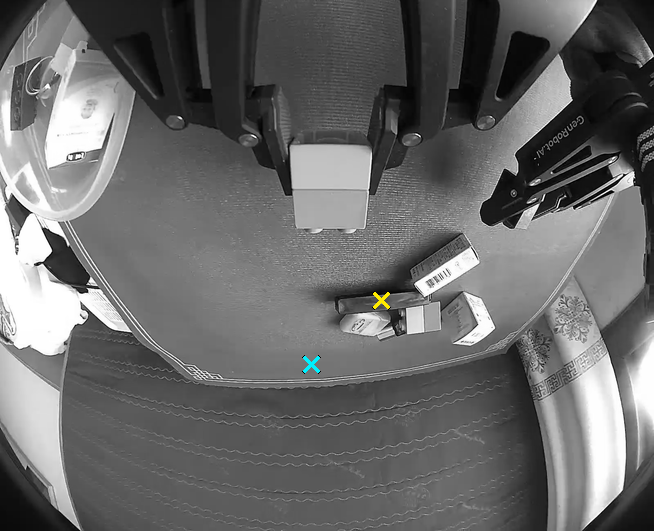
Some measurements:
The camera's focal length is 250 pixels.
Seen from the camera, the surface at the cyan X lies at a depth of 0.385 m.
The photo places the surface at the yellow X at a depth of 0.231 m.
